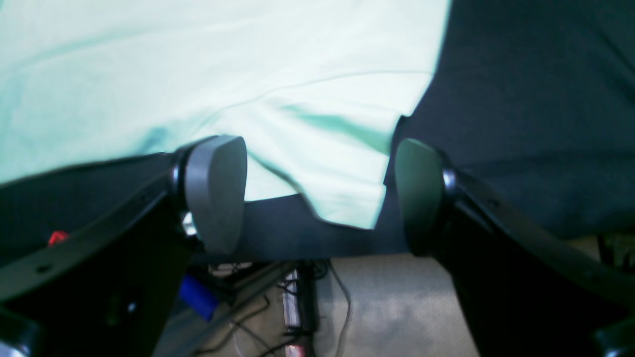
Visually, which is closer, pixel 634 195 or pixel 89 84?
pixel 634 195

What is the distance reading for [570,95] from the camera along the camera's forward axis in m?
0.213

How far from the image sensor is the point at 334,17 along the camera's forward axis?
0.822 feet

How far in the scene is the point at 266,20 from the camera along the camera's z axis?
0.262m

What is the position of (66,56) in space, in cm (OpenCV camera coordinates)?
(-28.0, -13.6, 29.8)

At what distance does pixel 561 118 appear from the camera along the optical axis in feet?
0.693

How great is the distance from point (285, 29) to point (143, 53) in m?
0.154

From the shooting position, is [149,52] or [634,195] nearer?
[634,195]

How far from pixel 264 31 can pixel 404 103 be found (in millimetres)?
150

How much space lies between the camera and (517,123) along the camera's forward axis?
215mm

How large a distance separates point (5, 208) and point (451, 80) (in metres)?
0.467

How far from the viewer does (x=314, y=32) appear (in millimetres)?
252

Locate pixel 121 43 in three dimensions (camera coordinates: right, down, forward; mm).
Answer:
(-211, -144, 287)

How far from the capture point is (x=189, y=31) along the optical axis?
0.901 ft

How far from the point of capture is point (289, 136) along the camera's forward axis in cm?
24.1

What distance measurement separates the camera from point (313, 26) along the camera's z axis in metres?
0.253

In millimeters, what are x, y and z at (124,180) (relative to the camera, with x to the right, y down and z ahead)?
(-193, 2, 268)

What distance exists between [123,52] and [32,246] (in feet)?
0.721

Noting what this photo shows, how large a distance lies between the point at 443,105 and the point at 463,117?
0.060 ft

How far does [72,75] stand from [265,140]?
0.241m
